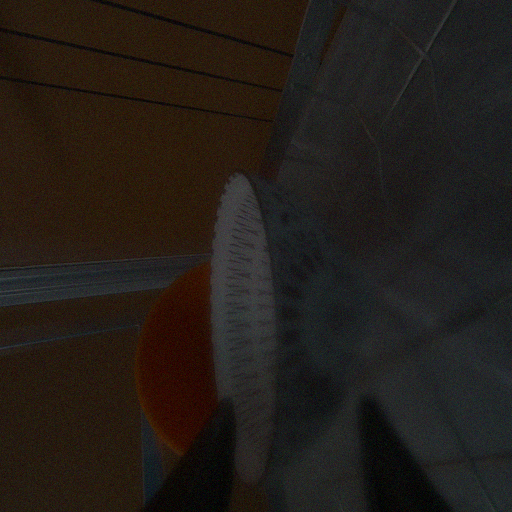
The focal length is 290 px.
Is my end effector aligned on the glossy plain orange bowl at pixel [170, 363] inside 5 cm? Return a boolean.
false
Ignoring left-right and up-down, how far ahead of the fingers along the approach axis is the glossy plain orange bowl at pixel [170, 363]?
6.1 cm
